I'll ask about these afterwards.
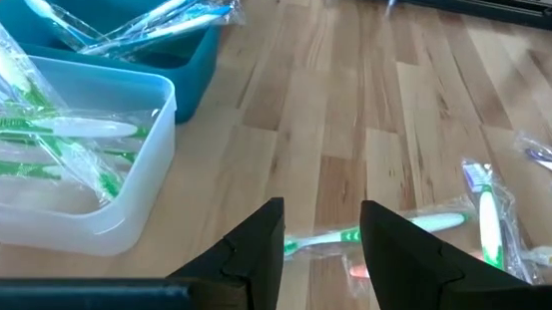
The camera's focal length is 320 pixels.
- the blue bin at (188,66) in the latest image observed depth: 27.4 centimetres.
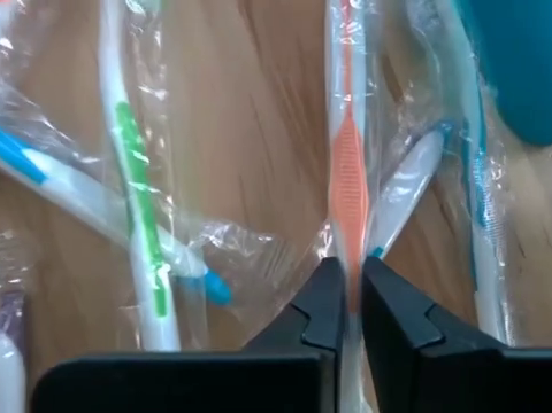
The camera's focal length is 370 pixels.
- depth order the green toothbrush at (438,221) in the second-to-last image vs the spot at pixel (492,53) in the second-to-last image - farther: The spot at pixel (492,53) in the second-to-last image.
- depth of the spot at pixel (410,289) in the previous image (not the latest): 6.9 centimetres.
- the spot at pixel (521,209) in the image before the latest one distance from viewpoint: 28.7 centimetres.
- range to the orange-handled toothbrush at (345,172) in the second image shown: 11.6 centimetres.
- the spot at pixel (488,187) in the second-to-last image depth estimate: 27.5 centimetres.
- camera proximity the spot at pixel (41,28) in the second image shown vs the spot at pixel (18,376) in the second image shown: The spot at pixel (18,376) in the second image shown.
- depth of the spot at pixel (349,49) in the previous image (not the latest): 45.2 centimetres.
